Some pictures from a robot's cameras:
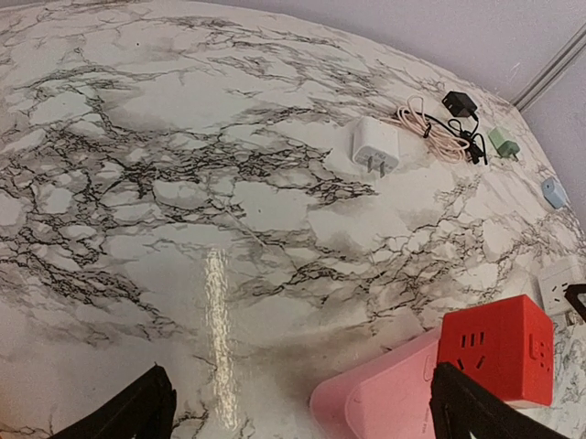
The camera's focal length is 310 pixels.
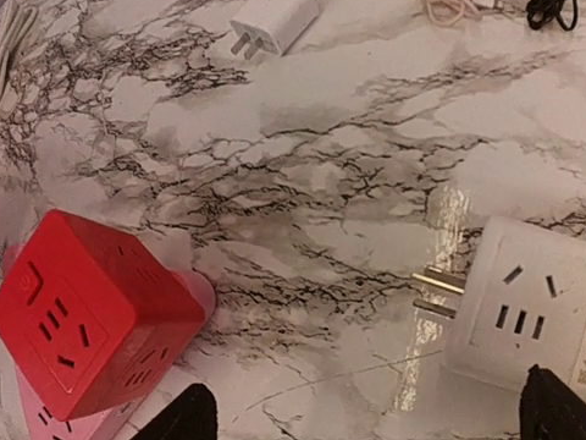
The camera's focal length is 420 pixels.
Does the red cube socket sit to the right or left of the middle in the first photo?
Right.
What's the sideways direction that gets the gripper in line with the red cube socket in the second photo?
Left.
